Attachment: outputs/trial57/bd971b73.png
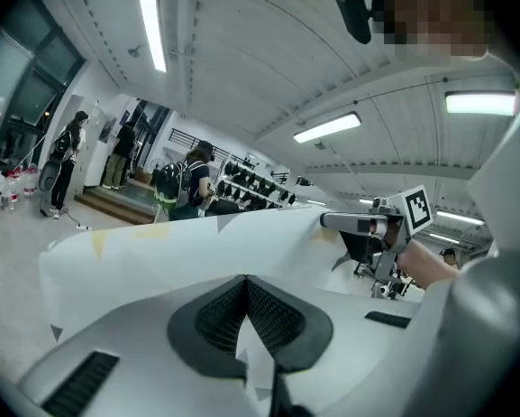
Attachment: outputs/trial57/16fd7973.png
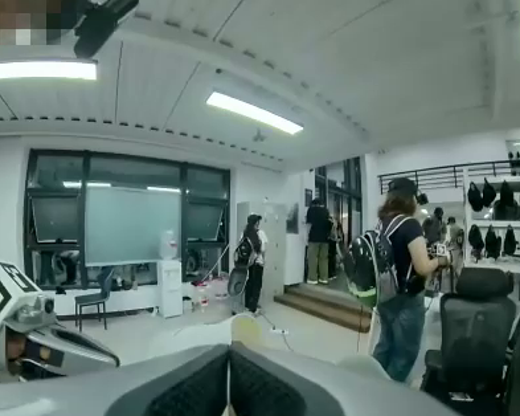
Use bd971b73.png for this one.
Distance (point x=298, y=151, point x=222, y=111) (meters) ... 2.15
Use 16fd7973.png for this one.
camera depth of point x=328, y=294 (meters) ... 3.33
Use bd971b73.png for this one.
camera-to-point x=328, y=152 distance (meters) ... 2.98
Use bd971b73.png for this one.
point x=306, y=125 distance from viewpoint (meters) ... 2.28
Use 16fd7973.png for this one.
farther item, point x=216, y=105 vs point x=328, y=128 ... point x=328, y=128
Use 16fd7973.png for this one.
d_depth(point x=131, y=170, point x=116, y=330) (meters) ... 1.15
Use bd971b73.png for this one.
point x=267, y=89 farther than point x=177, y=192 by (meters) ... 0.64
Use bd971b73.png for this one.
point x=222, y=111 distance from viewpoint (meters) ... 2.63
